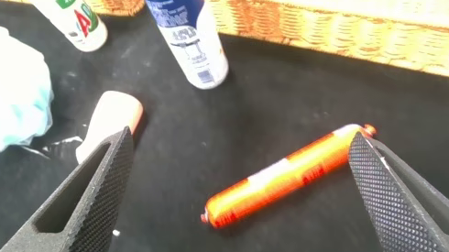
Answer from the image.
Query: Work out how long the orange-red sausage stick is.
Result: 0.177 m
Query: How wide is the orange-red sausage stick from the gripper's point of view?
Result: 0.030 m
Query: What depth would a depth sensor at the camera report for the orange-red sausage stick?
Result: 0.270 m
